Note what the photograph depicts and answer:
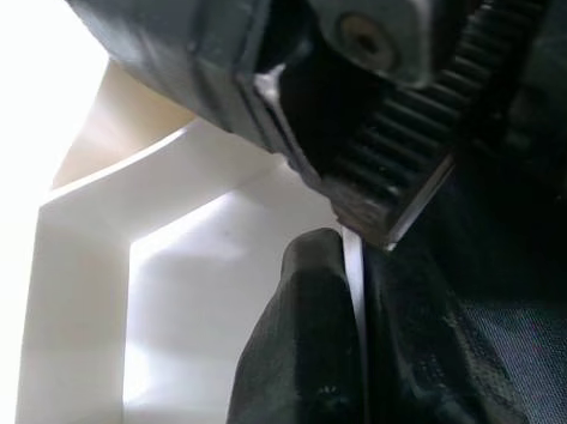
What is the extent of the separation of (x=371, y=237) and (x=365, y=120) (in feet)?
0.052

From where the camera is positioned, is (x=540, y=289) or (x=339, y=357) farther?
(x=540, y=289)

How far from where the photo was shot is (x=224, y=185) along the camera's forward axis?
0.133 metres

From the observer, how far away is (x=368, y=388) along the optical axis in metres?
0.067

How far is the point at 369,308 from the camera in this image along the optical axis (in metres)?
0.071

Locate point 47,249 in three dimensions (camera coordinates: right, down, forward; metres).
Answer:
(-0.053, 0.009, 0.112)

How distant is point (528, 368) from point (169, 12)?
0.102 meters

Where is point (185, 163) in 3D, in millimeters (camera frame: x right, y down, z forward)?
(-23, -12, 118)

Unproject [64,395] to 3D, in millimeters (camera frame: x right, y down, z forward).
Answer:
(-46, 39, 106)

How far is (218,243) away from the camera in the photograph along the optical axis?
0.436 feet

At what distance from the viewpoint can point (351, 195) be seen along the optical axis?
6.1cm

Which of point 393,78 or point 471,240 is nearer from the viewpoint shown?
point 393,78

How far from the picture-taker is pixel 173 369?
0.123 metres

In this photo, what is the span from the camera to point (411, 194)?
6.1 centimetres

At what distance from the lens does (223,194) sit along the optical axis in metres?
0.135

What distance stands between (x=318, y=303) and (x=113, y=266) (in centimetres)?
7.7

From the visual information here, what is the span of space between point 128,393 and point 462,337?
9.2cm

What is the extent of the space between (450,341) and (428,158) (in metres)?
0.023

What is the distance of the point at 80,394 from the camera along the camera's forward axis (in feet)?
0.360

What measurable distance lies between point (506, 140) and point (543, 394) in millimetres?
68

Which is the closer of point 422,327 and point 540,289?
point 422,327
